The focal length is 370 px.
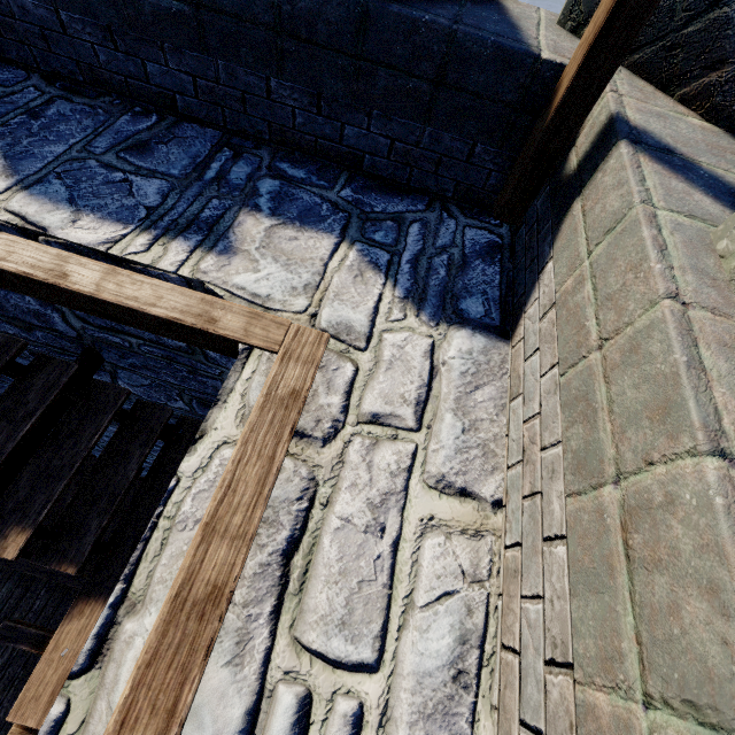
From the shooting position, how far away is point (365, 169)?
9.48 ft

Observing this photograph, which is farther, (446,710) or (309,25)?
(309,25)

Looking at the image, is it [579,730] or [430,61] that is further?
[430,61]

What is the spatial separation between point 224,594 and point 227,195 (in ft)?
7.87

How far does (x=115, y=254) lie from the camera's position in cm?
214

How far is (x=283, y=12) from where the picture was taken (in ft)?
7.24

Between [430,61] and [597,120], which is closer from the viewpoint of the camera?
[597,120]

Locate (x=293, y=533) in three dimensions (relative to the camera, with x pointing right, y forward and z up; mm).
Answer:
(-315, 1563, -706)

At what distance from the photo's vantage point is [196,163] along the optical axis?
2.67 metres

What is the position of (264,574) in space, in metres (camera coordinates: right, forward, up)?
(-0.41, 1.47, -0.83)

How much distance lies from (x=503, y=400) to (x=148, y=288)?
2070mm

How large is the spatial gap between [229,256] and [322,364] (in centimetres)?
95

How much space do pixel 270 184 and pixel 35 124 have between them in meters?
1.67

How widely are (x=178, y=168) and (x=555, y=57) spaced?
250 cm

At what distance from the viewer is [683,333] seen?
1.08 m

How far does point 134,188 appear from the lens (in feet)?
7.99

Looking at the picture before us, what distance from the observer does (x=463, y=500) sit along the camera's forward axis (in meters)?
1.76

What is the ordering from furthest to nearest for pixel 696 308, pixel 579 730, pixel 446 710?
pixel 446 710, pixel 696 308, pixel 579 730

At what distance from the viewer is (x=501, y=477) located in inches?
73.0

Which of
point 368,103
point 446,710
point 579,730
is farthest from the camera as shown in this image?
point 368,103

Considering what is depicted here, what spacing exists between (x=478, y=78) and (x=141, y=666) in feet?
10.8

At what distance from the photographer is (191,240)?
2.29m

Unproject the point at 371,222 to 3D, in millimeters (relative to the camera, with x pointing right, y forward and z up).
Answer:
(29, 2680, 1059)
